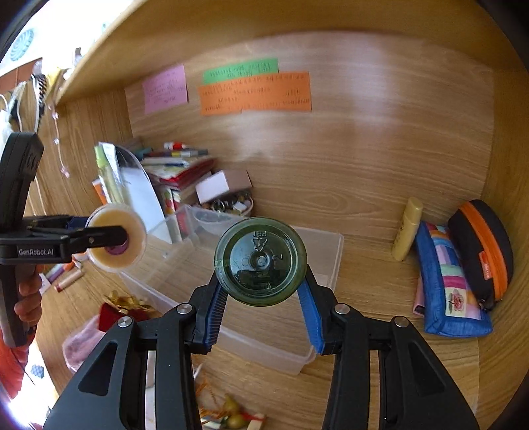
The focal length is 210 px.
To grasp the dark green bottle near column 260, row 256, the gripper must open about 4.3 cm.
